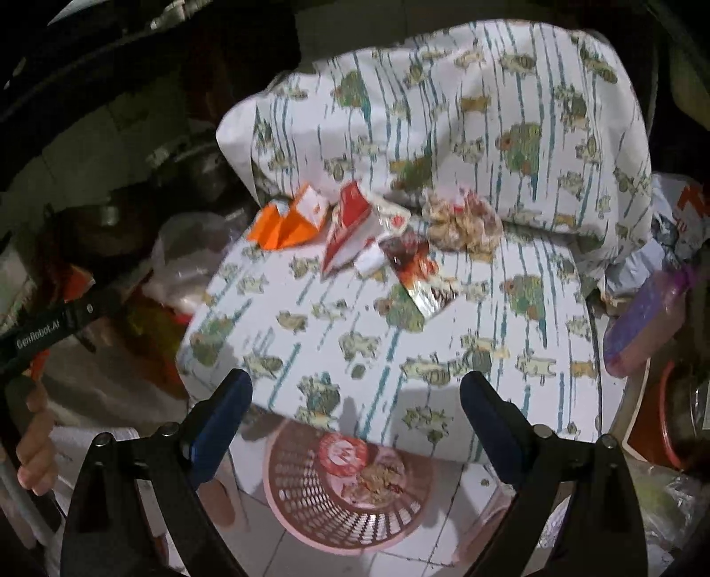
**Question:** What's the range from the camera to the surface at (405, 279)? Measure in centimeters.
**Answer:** 32.1cm.

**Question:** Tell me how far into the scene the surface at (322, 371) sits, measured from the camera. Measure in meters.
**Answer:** 0.286m or so.

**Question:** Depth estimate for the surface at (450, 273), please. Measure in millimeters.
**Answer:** 347mm or so.

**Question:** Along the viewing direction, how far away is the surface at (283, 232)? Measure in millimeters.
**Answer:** The camera is 412mm from the surface at (283, 232).

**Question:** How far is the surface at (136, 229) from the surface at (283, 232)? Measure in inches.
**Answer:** roughly 14.6in

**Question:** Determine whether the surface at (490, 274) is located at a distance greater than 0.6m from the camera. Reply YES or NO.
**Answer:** NO

